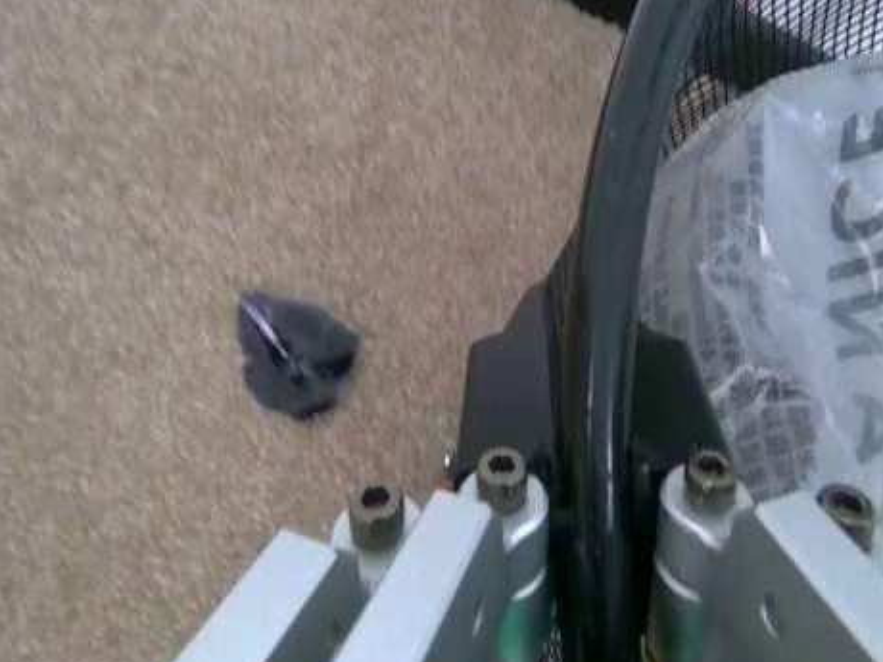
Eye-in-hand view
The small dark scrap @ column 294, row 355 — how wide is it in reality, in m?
About 0.06 m across.
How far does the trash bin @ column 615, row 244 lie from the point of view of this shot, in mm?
I'd estimate 102 mm.
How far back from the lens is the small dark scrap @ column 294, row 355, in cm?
Roughly 33 cm.
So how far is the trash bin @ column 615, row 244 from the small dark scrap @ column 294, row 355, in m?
approx 0.26 m
